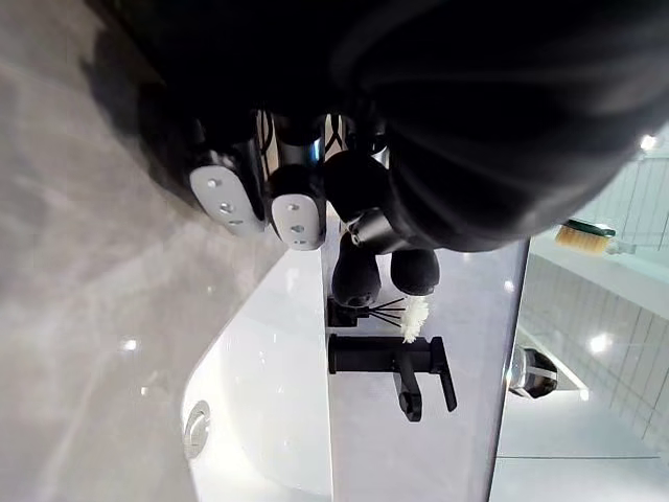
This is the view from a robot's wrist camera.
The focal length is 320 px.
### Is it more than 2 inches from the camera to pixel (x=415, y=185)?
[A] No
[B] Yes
[B] Yes

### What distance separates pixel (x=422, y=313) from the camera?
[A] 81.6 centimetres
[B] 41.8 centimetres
[B] 41.8 centimetres

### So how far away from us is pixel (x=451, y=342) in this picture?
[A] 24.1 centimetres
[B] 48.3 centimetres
[B] 48.3 centimetres

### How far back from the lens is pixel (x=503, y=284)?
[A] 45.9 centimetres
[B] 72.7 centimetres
[A] 45.9 centimetres

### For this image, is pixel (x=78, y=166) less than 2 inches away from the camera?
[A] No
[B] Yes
[A] No

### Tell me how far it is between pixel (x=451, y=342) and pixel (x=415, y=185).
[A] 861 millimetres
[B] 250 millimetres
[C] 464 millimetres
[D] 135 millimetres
[C] 464 millimetres

